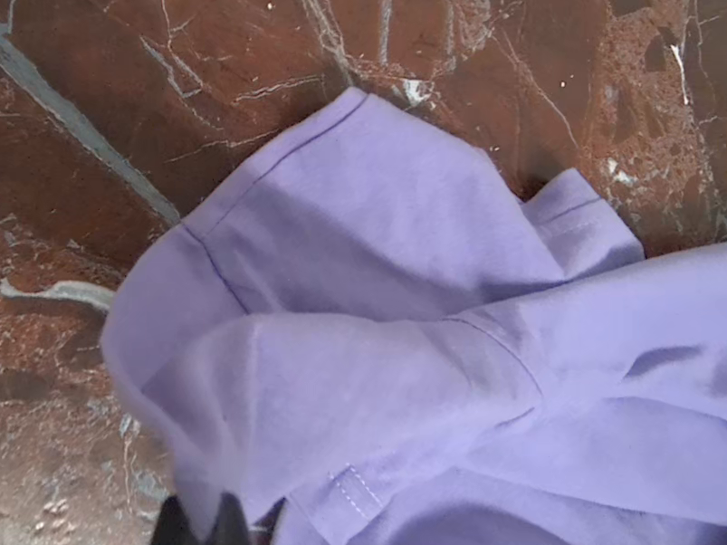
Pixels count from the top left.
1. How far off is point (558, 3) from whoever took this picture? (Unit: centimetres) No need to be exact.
28 cm
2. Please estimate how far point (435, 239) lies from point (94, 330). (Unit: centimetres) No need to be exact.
12 cm
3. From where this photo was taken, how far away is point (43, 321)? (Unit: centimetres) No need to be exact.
17 cm
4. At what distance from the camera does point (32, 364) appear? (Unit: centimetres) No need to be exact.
17 cm
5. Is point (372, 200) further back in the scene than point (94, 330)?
yes
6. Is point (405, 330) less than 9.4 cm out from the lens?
no
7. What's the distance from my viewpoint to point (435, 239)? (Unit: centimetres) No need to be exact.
22 cm
